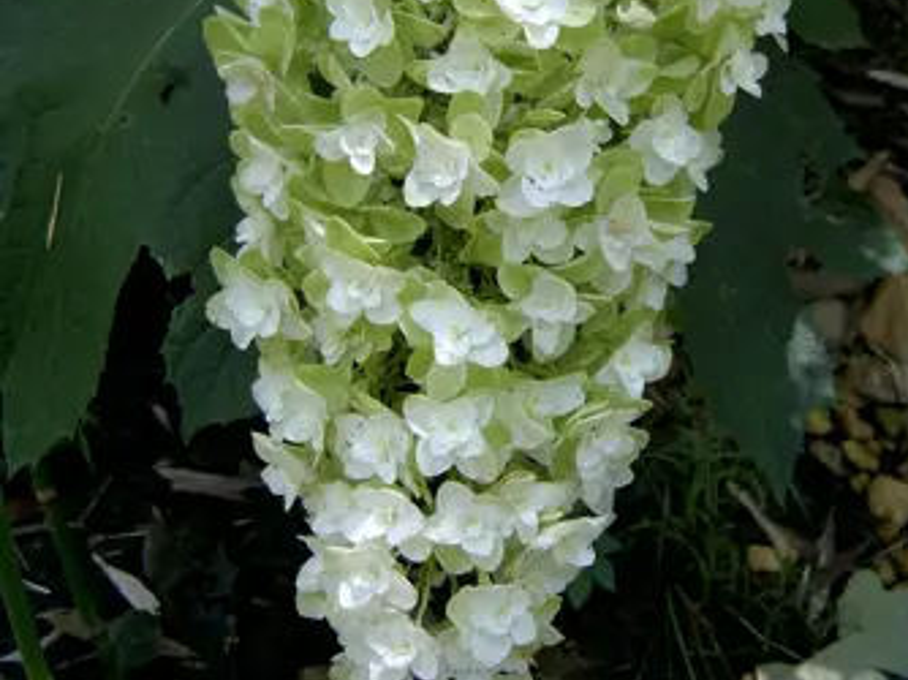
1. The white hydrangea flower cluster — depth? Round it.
Its depth is about 28 inches.
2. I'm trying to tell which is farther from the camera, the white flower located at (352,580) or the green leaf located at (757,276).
The green leaf is deeper.
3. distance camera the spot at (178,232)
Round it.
It's about 32 inches away.
